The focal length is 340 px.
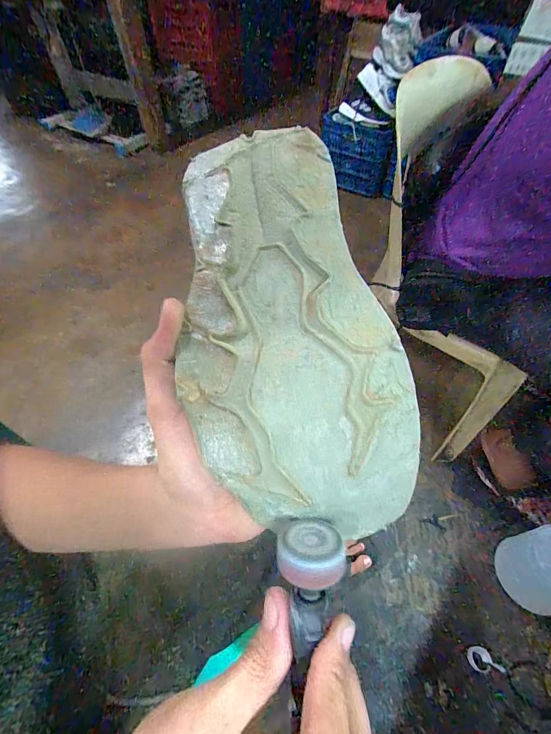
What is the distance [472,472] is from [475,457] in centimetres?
4.2

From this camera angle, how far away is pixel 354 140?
5.430 feet

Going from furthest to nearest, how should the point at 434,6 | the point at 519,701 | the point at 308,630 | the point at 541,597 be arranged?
1. the point at 434,6
2. the point at 541,597
3. the point at 519,701
4. the point at 308,630

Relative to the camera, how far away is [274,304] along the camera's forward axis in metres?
0.18

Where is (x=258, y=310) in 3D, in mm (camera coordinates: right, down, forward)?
(-9, -30, 183)

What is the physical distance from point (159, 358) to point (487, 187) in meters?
0.61

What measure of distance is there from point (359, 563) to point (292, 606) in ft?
2.44

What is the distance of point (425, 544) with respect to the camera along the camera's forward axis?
0.84m

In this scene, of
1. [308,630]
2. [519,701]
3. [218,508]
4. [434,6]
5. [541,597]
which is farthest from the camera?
[434,6]

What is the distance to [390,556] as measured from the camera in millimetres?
837

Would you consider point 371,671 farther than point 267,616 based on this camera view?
Yes

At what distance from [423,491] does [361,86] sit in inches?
72.64

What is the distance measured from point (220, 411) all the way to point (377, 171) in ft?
6.38

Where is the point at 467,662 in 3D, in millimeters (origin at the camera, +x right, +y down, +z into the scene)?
(398, 614, 710)

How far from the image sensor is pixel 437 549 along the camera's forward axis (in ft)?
2.75

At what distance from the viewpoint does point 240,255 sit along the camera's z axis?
0.635 ft

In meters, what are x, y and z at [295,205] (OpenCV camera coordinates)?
(0.011, -0.094, 0.199)

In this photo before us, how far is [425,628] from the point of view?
75.4 centimetres

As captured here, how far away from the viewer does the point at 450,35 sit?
142.2cm

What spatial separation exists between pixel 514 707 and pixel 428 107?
115.2 cm

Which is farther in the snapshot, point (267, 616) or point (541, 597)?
point (541, 597)

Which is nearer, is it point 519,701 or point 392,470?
point 392,470

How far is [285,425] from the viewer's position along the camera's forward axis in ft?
0.56
